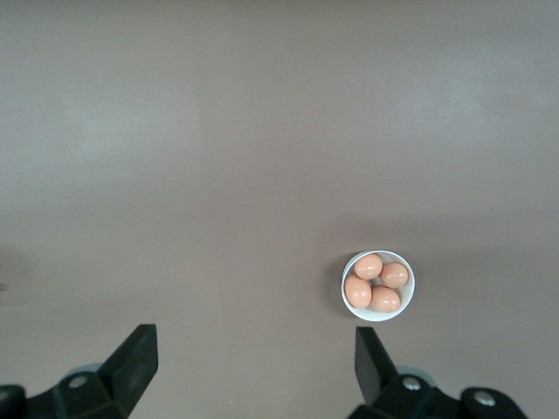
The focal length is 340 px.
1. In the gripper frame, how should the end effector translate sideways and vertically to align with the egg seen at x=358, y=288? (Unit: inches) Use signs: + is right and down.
[5.3, 4.1]
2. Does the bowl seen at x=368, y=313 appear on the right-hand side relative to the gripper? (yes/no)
yes
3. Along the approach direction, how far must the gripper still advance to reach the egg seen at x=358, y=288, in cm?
35.7
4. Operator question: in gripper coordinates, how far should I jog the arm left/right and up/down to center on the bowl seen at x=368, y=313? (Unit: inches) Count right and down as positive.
[6.1, 5.9]
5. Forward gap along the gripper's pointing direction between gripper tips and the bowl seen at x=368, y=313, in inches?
14.4
